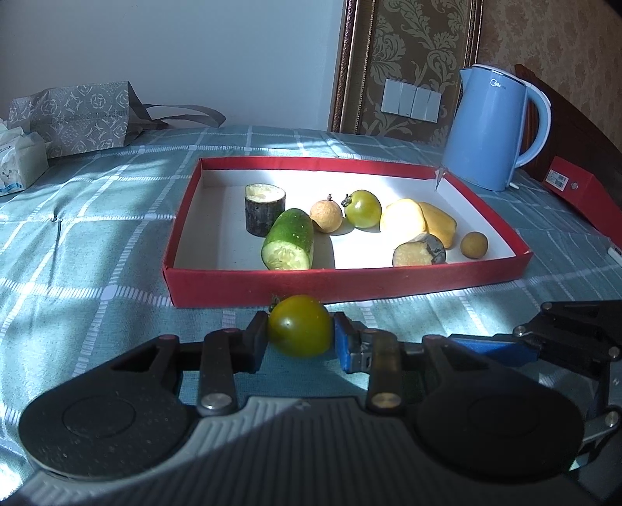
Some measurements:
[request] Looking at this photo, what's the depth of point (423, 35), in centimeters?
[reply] 55 cm.
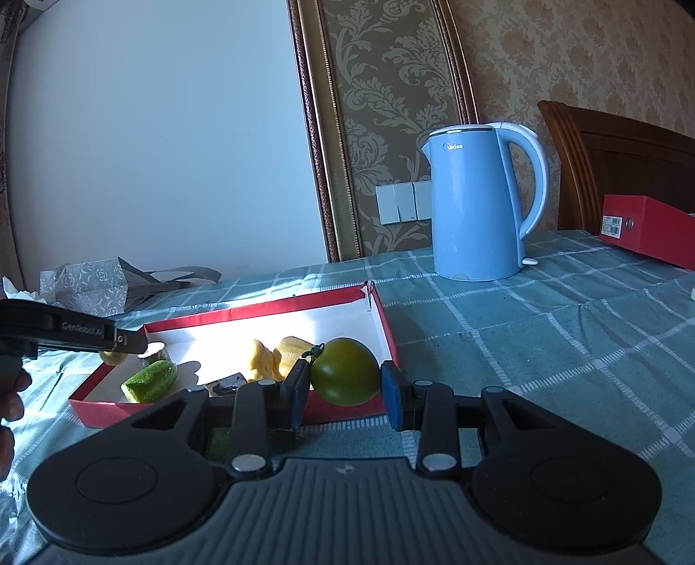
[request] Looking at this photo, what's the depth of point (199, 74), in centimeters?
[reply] 67 cm.
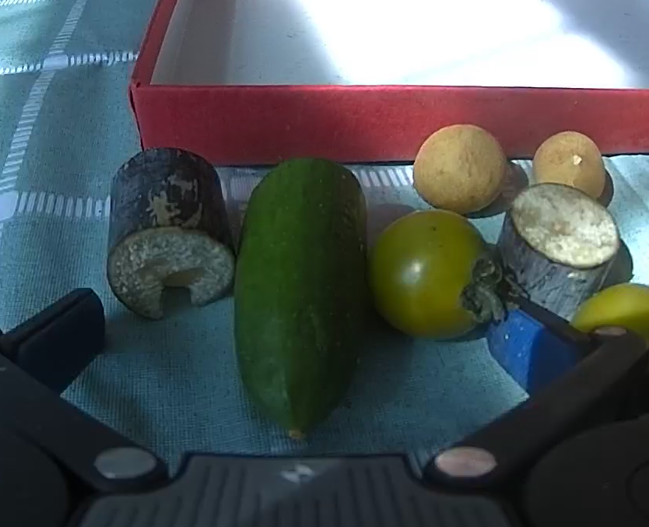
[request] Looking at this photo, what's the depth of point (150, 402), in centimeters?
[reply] 14 cm.
